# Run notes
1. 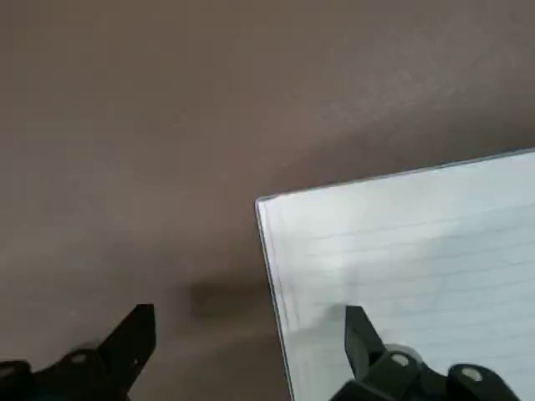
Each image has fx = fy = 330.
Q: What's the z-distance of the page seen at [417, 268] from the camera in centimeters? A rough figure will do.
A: about 15 centimeters
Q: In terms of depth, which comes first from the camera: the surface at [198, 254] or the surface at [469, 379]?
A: the surface at [469, 379]
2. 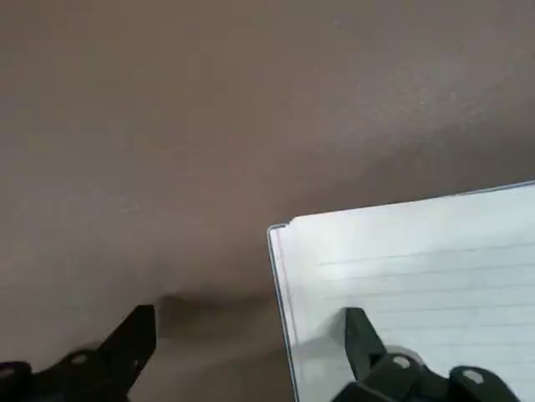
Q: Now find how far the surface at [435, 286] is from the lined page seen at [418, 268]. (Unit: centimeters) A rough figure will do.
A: about 1 centimeter
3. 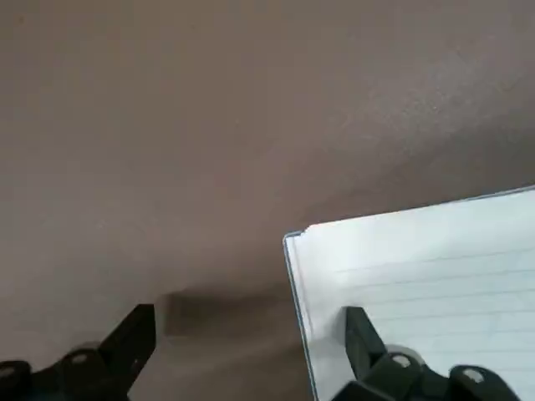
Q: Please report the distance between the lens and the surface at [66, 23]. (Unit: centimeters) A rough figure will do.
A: about 16 centimeters
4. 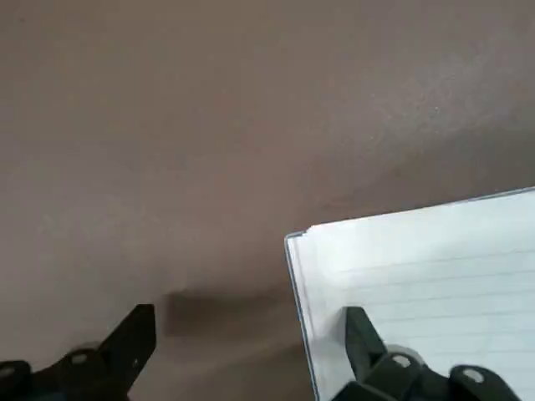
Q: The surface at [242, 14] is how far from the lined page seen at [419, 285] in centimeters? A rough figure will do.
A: about 15 centimeters
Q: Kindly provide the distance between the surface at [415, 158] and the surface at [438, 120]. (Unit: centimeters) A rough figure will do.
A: about 2 centimeters
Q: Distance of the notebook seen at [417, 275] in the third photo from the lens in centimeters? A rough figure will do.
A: about 14 centimeters
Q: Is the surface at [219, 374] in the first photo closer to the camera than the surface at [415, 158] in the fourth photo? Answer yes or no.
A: no
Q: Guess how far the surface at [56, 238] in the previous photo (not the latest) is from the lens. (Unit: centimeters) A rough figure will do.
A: about 16 centimeters
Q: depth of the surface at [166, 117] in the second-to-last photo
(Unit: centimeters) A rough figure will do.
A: about 16 centimeters
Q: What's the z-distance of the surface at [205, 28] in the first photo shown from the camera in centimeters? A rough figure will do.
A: about 16 centimeters
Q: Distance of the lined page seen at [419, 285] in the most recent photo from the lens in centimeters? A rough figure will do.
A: about 14 centimeters
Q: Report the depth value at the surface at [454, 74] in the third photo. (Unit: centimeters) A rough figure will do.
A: about 14 centimeters
